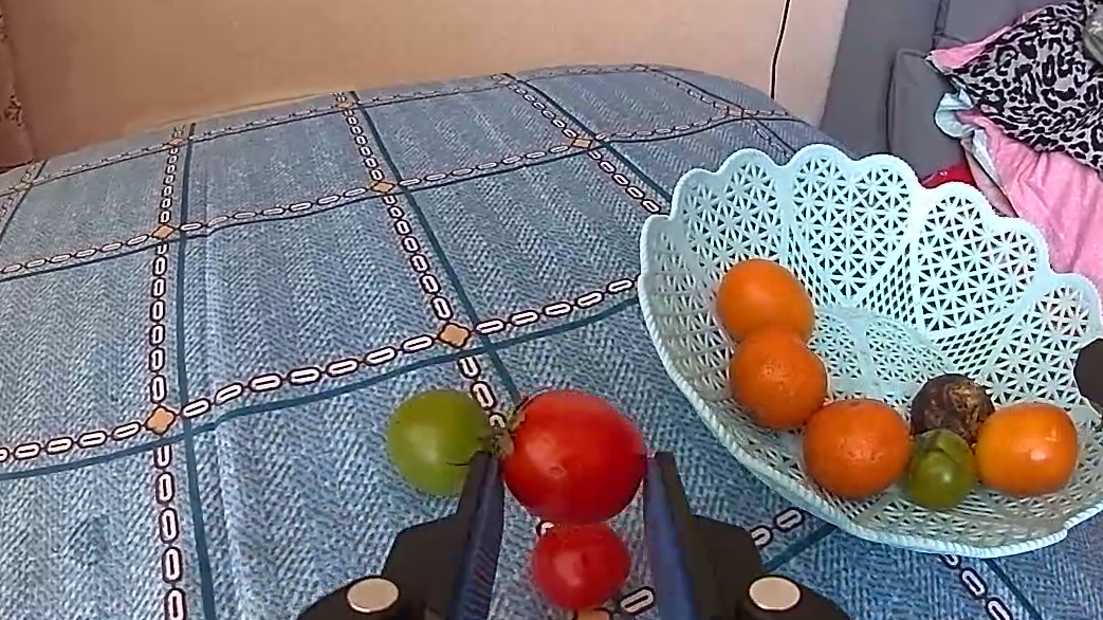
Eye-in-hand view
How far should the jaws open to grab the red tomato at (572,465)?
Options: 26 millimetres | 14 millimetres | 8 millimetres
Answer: 26 millimetres
